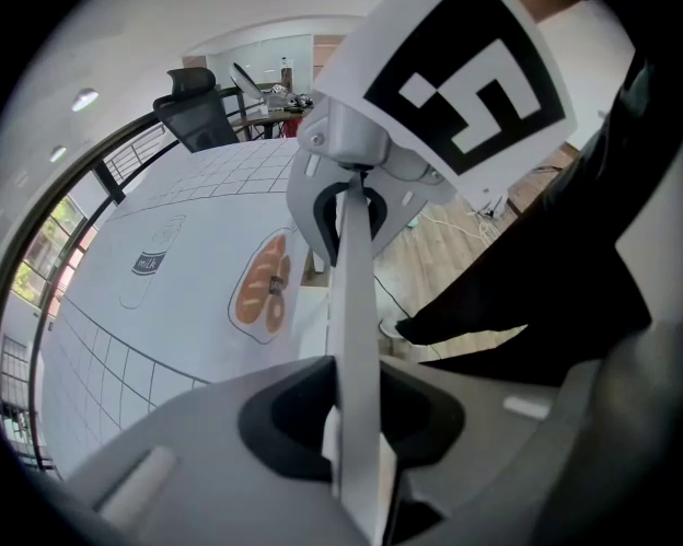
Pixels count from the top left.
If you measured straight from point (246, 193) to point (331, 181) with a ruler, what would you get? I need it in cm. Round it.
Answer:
26 centimeters
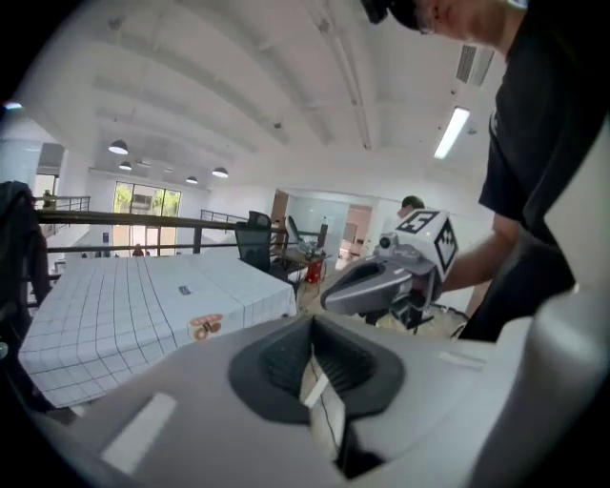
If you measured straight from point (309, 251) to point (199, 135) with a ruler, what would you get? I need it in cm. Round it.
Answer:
478 centimeters
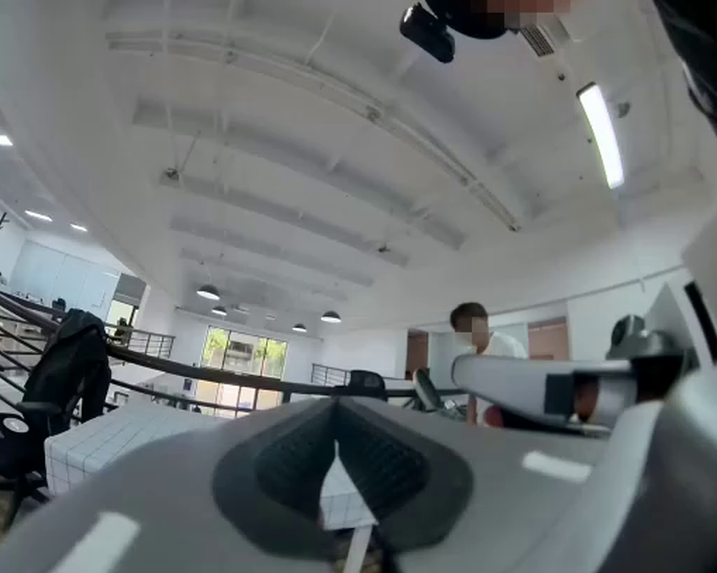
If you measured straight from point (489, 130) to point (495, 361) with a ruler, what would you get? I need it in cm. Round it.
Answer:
273 centimeters
